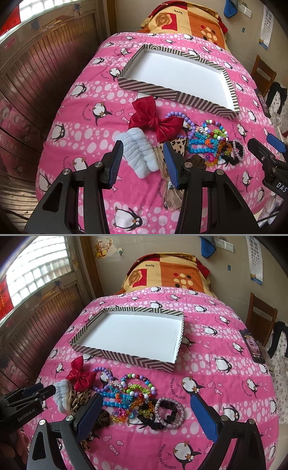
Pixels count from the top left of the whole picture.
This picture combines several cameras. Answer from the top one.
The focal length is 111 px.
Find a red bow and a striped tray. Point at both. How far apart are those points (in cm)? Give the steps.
Red bow: at (154, 120), depth ≈ 20.9 cm
Striped tray: at (156, 90), depth ≈ 24.4 cm
Gap across the image ≈ 6.8 cm
Depth gap = 24.4 - 20.9 = 3.5 cm
Straight-line distance = √(gap across the image² + depth gap²) = √(6.8² + 3.5²) = 7.6 cm
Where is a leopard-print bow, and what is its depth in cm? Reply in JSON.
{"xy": [178, 146], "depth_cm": 17.3}
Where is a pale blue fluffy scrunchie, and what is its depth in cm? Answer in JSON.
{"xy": [138, 155], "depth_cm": 16.2}
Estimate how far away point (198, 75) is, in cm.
32.0
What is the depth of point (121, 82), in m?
0.26
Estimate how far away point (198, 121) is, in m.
0.23
